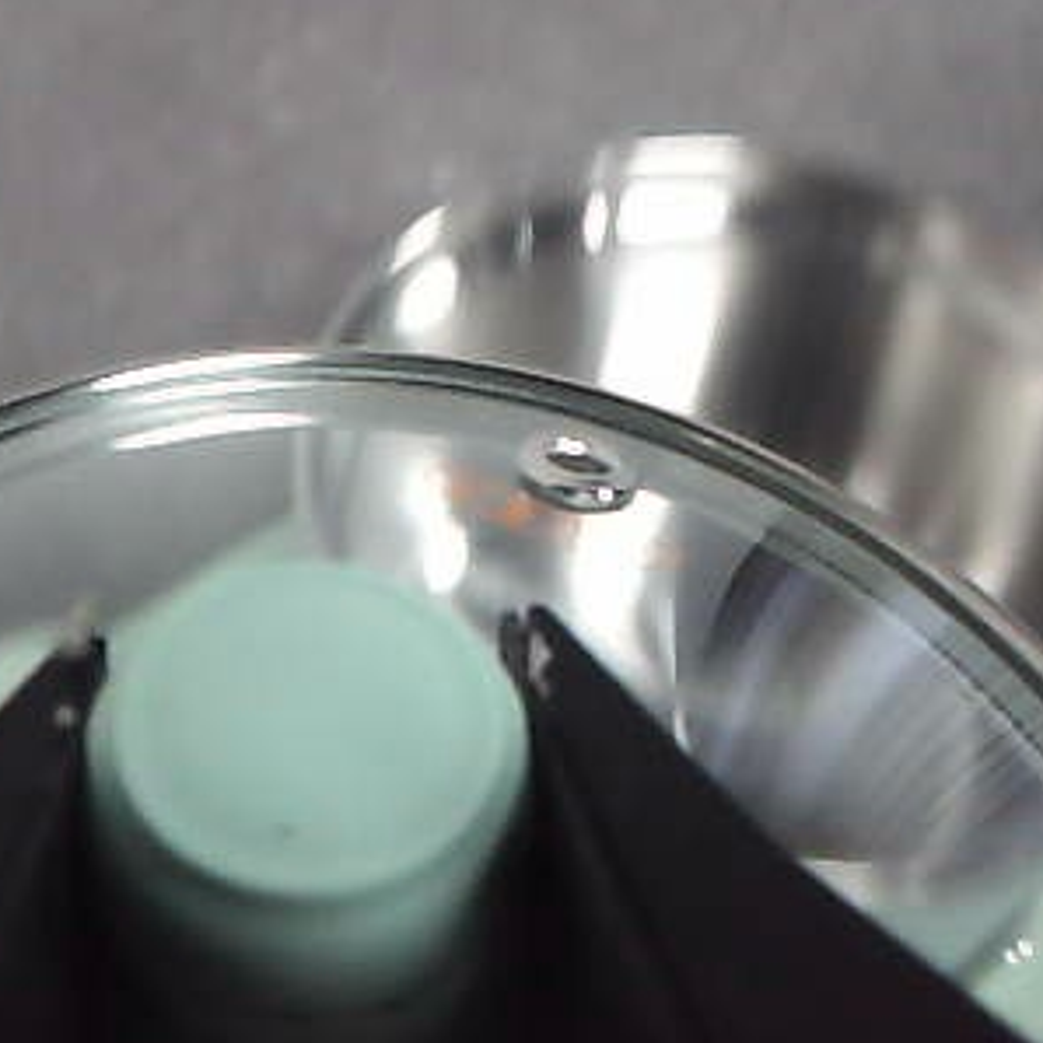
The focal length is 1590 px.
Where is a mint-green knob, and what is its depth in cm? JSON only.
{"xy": [302, 729], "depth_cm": 10.4}
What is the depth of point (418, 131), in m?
0.543
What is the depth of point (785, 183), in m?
0.319
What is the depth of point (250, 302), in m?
0.495
